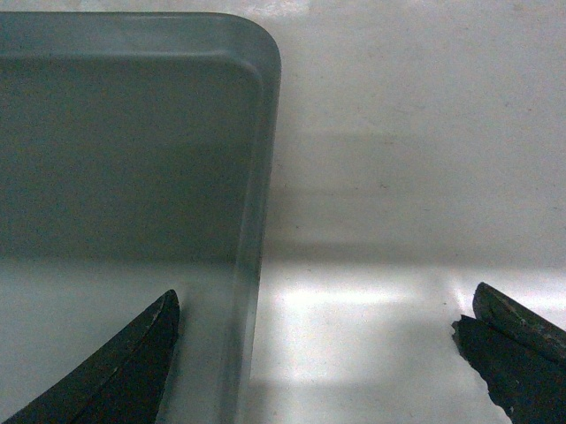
[request] how far forward along the approach axis is the tray seen at (138,117) relative to the finger tips
[a] 0.114 m
[b] 0.067 m
[reply] b
[request] What's the sideways correction so the jaws line up with the tray seen at (138,117)?
[a] left by 0.071 m
[b] right by 0.071 m
[reply] a
[request] How much do I need to move up or down, in my own frame, to center the gripper on the tray seen at (138,117)?
[a] up by 0.034 m
[b] down by 0.034 m
[reply] a
